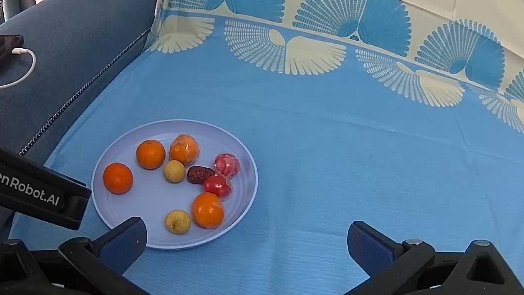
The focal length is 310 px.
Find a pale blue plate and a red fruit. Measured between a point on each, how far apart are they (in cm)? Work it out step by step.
Pale blue plate: at (152, 195), depth ≈ 36.2 cm
Red fruit: at (216, 184), depth ≈ 35.5 cm
Gap in the image plane ≈ 8.2 cm
Depth gap = 36.2 - 35.5 = 0.7 cm
Distance = √(gap in the image plane² + depth gap²) = √(8.2² + 0.7²) = 8.2 cm
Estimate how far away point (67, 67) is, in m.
0.408
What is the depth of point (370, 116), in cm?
51.3
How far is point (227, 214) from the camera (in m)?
0.341
